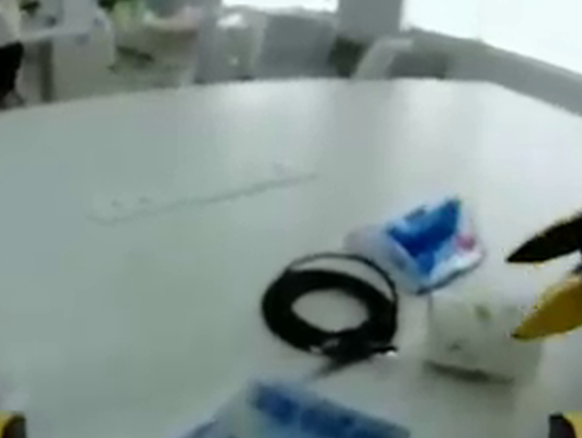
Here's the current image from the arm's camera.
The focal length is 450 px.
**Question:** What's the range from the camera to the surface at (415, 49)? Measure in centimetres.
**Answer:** approximately 266.6 cm

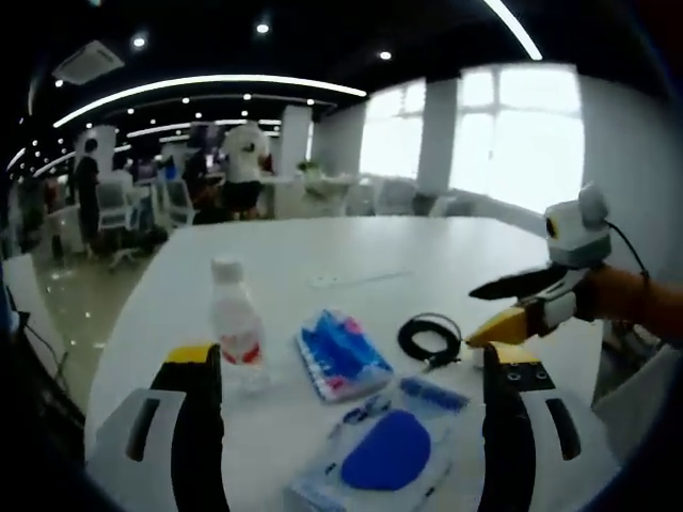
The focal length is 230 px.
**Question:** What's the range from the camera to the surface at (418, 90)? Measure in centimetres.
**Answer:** approximately 282.4 cm

